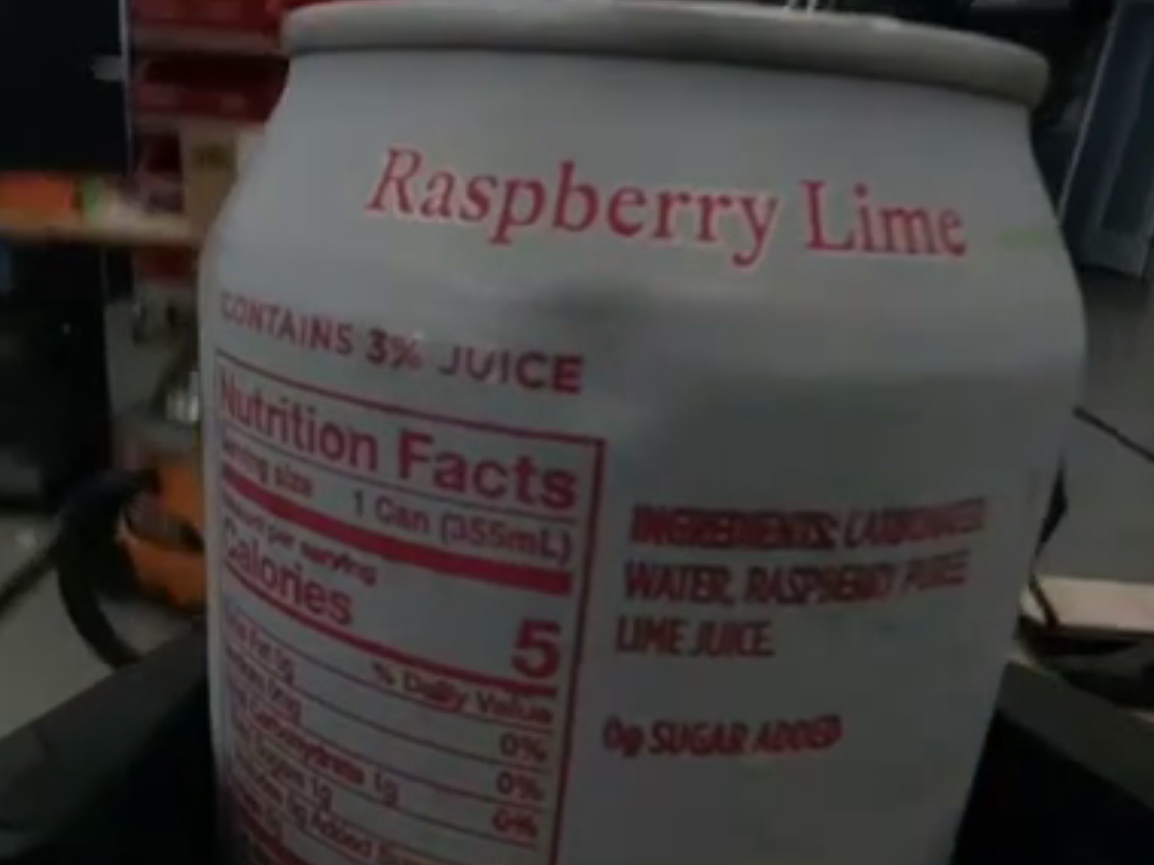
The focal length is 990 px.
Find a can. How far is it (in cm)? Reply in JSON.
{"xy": [643, 293], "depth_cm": 5.0}
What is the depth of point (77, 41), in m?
3.518
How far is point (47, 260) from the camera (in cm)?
270.4
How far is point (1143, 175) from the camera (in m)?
5.155
